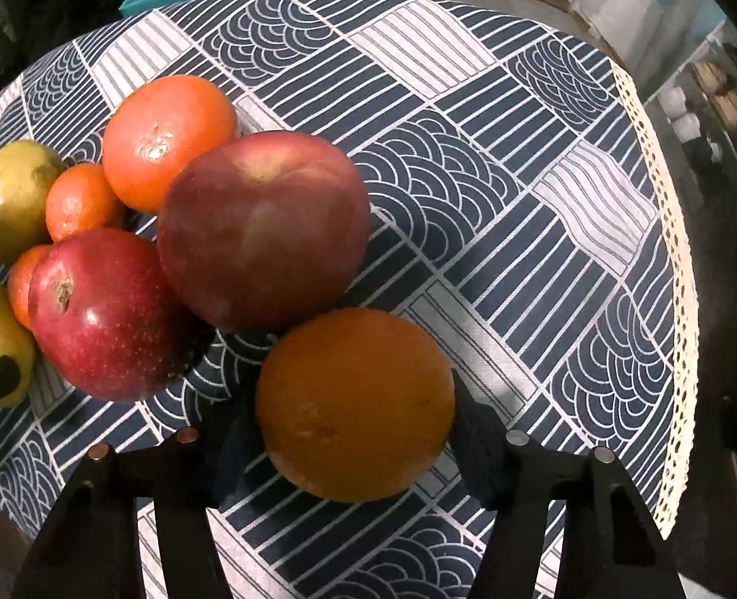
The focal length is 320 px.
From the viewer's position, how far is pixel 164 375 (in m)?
0.10

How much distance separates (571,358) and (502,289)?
51 millimetres

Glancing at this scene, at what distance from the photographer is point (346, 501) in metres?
0.09

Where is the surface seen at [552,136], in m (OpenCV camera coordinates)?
(0.115, -0.099, 0.156)

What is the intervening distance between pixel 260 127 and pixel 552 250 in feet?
0.54

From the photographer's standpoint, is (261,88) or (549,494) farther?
(261,88)

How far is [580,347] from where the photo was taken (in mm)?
133

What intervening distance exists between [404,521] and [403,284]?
0.342 feet

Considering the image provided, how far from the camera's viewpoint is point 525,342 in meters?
0.14

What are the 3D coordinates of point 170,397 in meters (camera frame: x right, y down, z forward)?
(-0.087, 0.044, 0.118)

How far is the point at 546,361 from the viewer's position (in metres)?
0.13

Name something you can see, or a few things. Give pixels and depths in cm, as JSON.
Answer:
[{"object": "dark orange", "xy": [356, 403], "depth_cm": 8.0}]

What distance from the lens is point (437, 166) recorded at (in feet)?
0.49

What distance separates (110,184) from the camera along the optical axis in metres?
0.10

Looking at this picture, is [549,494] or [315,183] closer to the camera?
[549,494]

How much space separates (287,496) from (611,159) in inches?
10.19

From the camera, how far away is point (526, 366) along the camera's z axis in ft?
0.44

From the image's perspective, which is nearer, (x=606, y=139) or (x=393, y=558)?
(x=393, y=558)
